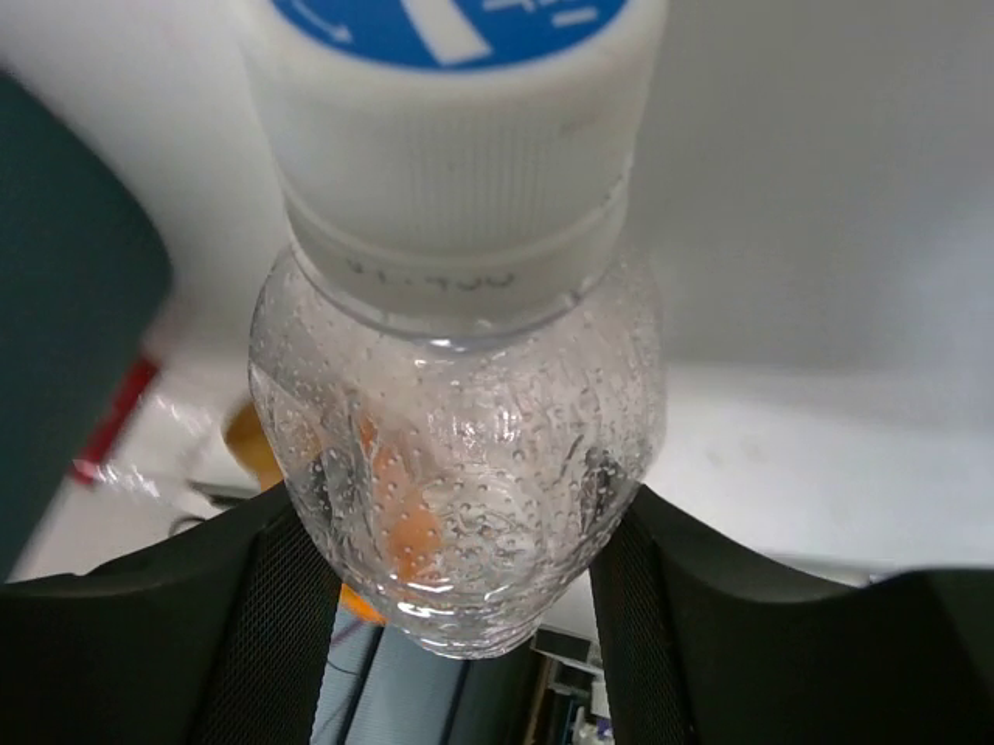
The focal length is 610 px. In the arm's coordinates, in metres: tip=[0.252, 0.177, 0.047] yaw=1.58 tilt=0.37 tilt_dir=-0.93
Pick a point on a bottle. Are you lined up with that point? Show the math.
Bottle: at (457, 381)
Spot straight below the gripper: (515, 331)
Error right in the image ≈ 0.003 m
Error up in the image ≈ 0.056 m, ignoring height (the point only appears below the landing spot because of the viewpoint)
Image right, in the arm's axes = (cos(yaw), sin(yaw)) = (cos(1.58), sin(1.58)) = (-0.009, 1.000)
Image up, in the arm's axes = (-sin(yaw), cos(yaw)) = (-1.000, -0.009)
Move = error right × image right + error up × image up = 0.003 × (-0.009, 1.000) + 0.056 × (-1.000, -0.009) = (-0.056, 0.002) m
Target = tip + move = (0.252, 0.177) + (-0.056, 0.002) = (0.196, 0.179) m
Length of the move = √((-0.056)² + 0.002²) = 0.056 m
Lined up (within 0.02 m)? 0.056 ≥ 0.02, so no
